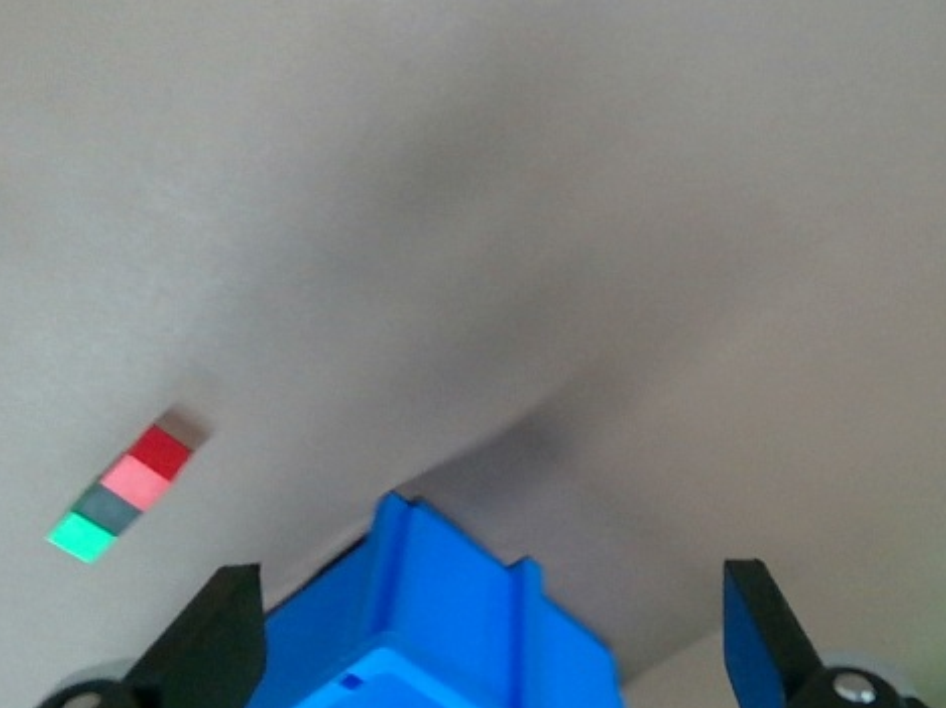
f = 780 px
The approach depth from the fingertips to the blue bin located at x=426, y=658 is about 10.5 inches.
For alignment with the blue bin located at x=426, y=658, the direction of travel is left.
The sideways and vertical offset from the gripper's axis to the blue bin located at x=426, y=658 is 2.2 inches to the left and 7.3 inches down.
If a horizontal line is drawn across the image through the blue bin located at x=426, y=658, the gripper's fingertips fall above it.
